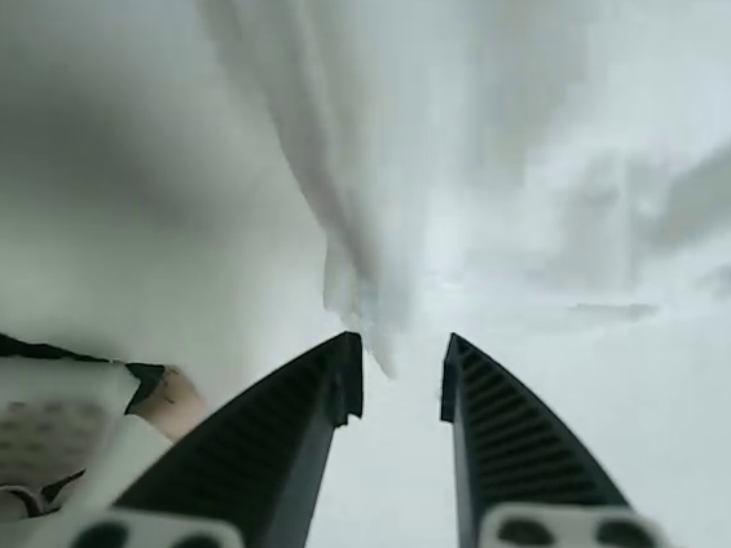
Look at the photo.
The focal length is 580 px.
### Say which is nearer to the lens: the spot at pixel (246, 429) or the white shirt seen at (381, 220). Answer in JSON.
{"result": "spot at pixel (246, 429)"}

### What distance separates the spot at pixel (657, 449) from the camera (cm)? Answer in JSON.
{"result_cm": 18}

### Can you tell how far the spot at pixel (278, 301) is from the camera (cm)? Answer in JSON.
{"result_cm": 17}

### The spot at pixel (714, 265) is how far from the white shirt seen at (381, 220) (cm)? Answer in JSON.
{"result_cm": 9}

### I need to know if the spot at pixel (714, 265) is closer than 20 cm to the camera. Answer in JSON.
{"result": true}

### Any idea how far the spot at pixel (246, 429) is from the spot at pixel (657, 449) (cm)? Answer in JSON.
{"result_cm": 14}

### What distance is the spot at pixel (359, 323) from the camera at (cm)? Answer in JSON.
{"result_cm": 17}

